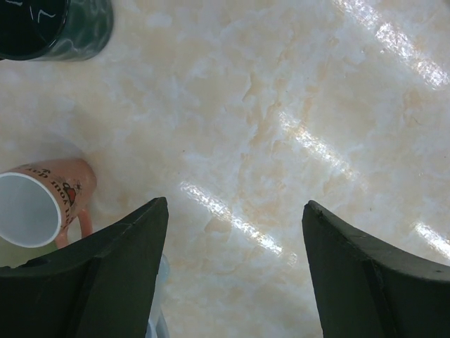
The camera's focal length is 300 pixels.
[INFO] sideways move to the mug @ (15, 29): 18.2 cm left.
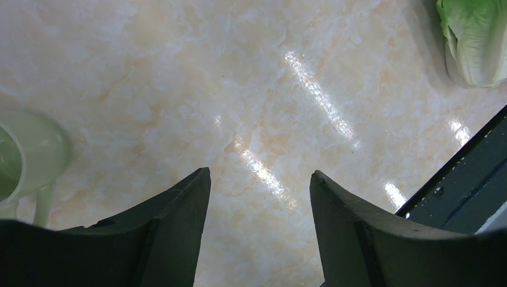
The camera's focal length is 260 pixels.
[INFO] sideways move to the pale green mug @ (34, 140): 20.1 cm left.
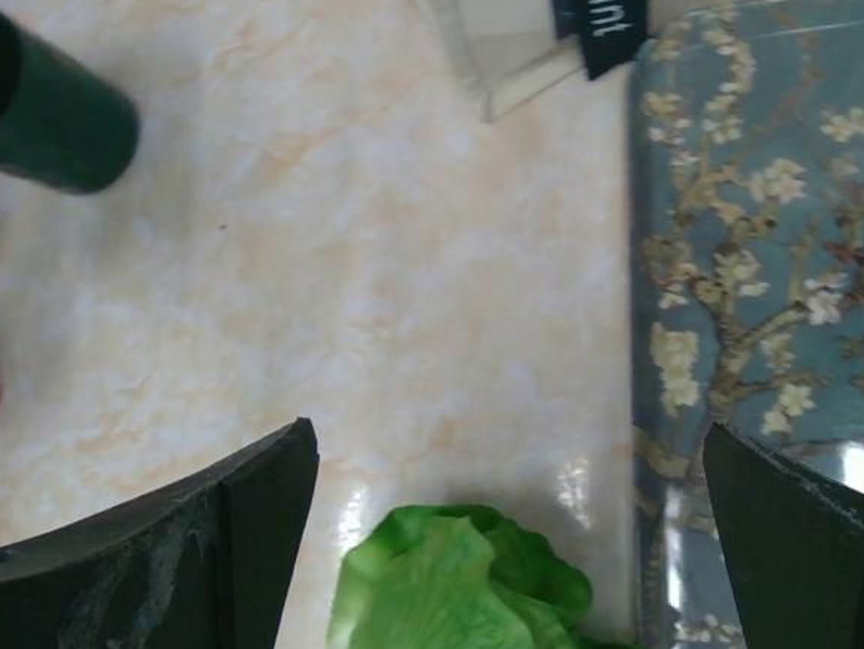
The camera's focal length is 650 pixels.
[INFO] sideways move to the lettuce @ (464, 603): 2.1 cm left.
